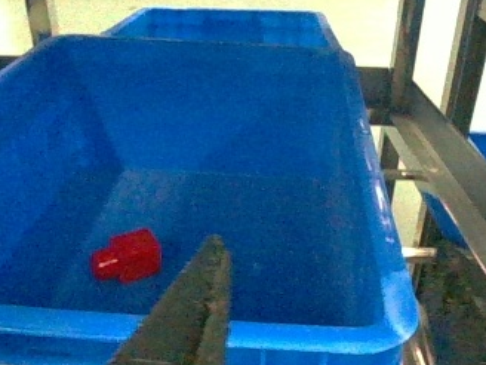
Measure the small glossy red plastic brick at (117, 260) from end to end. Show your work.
True size ≈ 6.1 cm
Edge pixels: (90, 268), (160, 248)
Size in the image = √((160 − 90)² + (268 − 248)²) = 73 px
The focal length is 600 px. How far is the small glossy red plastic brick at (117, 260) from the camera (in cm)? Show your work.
Distance = focal length × true size ÷ size in the image = 600 × 6.1 ÷ 73 = 50.1 cm
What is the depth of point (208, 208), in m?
0.641
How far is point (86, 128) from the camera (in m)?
0.689
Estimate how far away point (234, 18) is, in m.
1.070
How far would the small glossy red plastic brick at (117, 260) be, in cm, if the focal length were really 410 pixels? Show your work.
Distance = focal length × true size ÷ size in the image = 410 × 6.1 ÷ 73 = 34.3 cm
